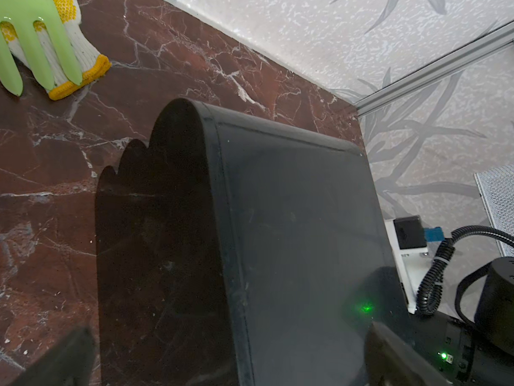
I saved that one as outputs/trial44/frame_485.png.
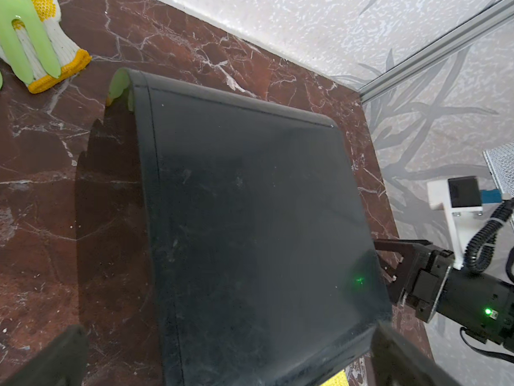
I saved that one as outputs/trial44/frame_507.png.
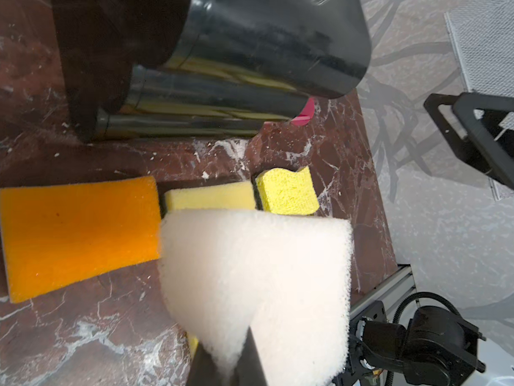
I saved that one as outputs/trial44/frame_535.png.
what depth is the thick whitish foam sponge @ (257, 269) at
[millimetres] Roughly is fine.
95mm
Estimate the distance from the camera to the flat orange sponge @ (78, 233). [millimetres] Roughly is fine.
201mm
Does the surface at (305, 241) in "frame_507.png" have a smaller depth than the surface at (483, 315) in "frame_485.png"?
yes
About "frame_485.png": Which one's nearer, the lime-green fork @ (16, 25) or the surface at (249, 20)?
the lime-green fork @ (16, 25)
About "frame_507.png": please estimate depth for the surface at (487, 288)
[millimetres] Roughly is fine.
311mm
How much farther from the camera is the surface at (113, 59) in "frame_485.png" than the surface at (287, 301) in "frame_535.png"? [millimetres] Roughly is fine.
202mm
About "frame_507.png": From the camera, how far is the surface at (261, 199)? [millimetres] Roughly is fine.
176mm
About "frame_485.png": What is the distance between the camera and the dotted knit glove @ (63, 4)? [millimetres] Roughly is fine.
275mm
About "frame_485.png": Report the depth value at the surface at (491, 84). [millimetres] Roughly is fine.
675mm
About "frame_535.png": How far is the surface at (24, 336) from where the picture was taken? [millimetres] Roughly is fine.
184mm
